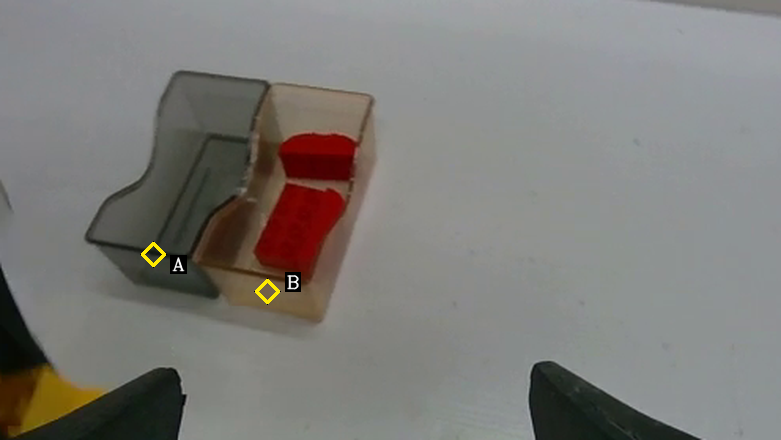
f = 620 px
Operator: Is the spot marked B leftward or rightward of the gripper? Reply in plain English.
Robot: Pretty sure it's left.
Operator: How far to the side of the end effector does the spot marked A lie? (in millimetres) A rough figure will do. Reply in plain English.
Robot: Estimate: 137 millimeters left.
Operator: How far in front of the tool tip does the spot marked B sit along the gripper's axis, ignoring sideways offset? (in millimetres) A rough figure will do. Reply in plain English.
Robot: About 183 millimeters along the axis.
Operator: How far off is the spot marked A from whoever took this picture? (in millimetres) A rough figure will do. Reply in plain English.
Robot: I'd estimate 400 millimeters.
